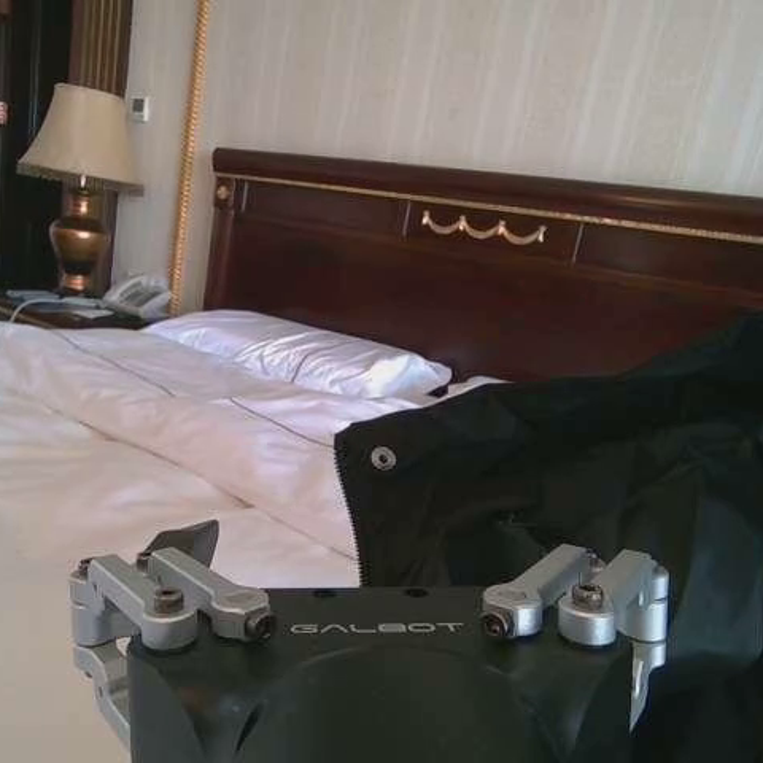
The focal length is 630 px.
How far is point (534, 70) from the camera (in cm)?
162.5
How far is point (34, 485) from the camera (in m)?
0.804
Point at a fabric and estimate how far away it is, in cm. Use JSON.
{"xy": [315, 358], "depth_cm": 162.8}
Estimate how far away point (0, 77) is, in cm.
304.7
